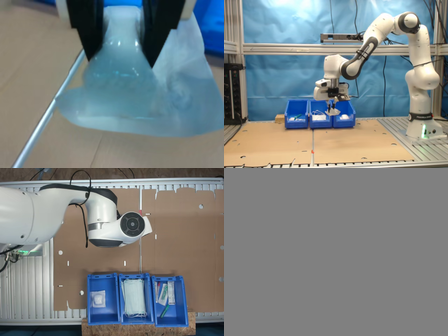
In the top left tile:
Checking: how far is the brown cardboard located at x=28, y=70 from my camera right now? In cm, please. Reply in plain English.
The brown cardboard located at x=28, y=70 lies at roughly 31.7 centimeters from the camera.
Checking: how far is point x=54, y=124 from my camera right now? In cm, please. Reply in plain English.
Point x=54, y=124 lies at roughly 27.2 centimeters from the camera.
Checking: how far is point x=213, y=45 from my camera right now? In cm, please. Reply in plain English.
Point x=213, y=45 lies at roughly 30.3 centimeters from the camera.
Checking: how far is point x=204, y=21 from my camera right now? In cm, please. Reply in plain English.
Point x=204, y=21 lies at roughly 28.0 centimeters from the camera.
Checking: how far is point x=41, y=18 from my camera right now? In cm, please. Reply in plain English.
Point x=41, y=18 lies at roughly 37.6 centimeters from the camera.
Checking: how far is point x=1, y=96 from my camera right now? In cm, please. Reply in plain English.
Point x=1, y=96 lies at roughly 29.3 centimeters from the camera.
